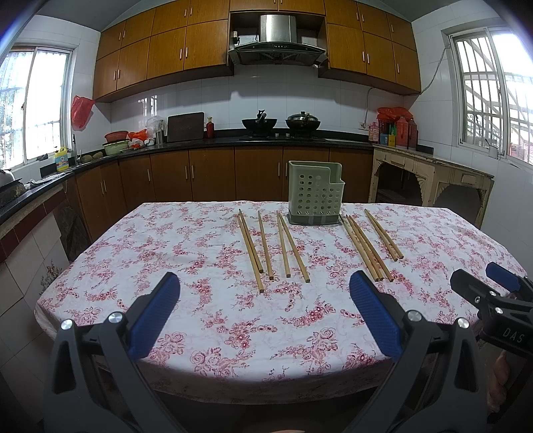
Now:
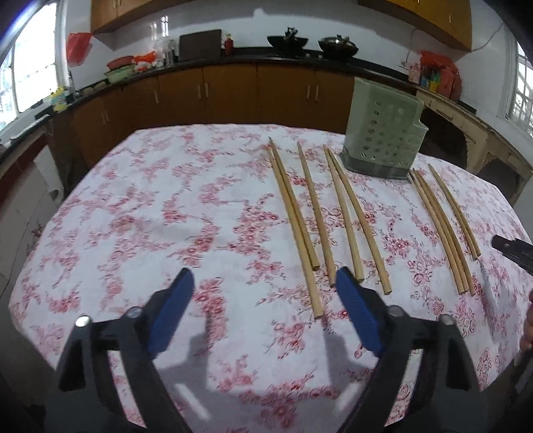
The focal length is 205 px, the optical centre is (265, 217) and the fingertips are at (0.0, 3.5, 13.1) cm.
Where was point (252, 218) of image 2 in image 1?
[227, 252]
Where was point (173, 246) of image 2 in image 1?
[181, 266]
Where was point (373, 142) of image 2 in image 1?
[304, 202]
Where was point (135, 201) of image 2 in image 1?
[154, 245]
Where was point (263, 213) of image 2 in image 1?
[233, 250]
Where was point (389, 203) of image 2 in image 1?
[317, 238]
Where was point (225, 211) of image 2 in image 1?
[211, 250]
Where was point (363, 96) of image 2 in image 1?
[293, 174]
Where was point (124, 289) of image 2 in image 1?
[150, 285]
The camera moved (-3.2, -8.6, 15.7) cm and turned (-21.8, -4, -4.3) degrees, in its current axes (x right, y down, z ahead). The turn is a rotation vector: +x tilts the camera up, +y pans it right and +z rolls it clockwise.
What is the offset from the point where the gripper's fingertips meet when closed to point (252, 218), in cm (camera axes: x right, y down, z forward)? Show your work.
Match in image 1: (227, 252)
Lens distortion: small
With the camera's turn undone = (227, 252) rotated by (21.8, 4, 4.3) degrees = (242, 171)
Shift in y = 171 − 218 = -47 px
Pixels from centre = 171 − 217 = -46 px
Depth = (focal length × move down − pixels from centre × move ahead) / shift = (205 × (-8.6) − (-46) × 15.7) / (-47) = (-1763 − (-722.2)) / (-47) = -1040.8 / (-47) = 22.1 cm
Right of the camera = (x − centre x) × depth / focal length = (252 − 265) × 22.1 / 205 = -1.4 cm
Down from the camera = (y − centre y) × depth / focal length = (218 − 217) × 22.1 / 205 = 0.1 cm
From the fingertips = (right, down, depth) − fingertips = (-1.4, 0.1, 22.1) − (0.0, 3.5, 13.1) = (-1.4, -3.4, 9.0) cm
Between the fingers? no
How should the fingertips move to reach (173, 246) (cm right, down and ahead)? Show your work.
Match in image 1: (181, 266)
Lens distortion: small
With the camera's turn undone = (181, 266) rotated by (21.8, 4, 4.3) degrees = (198, 181)
Shift in y = 181 − 246 = -65 px
Pixels from centre = 181 − 217 = -36 px
Depth = (focal length × move down − pixels from centre × move ahead) / shift = (205 × (-8.6) − (-36) × 15.7) / (-65) = (-1763 − (-565.2)) / (-65) = -1197.8 / (-65) = 18.4 cm
Right of the camera ≈ -9.0 cm
Down from the camera ≈ 2.9 cm
From the fingertips = (right, down, depth) − fingertips = (-9.0, 2.9, 18.4) − (0.0, 3.5, 13.1) = (-9.0, -0.6, 5.3) cm
Between the fingers? no
